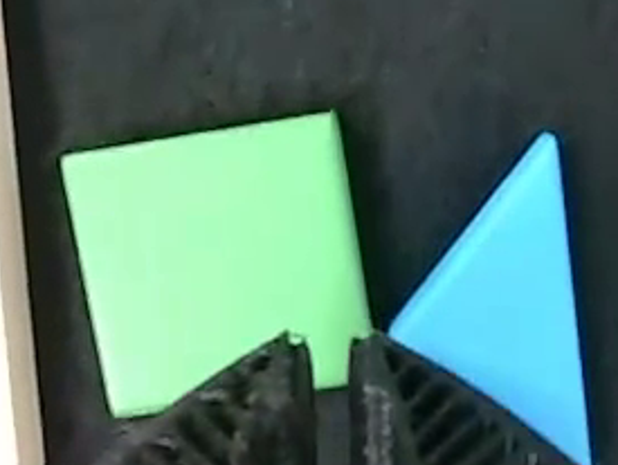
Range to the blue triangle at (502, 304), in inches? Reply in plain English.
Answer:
Close to 5.2 inches.
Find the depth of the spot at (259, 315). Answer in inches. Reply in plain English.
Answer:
5.4 inches, roughly.
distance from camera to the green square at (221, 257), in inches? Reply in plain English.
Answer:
Somewhere near 5.3 inches.
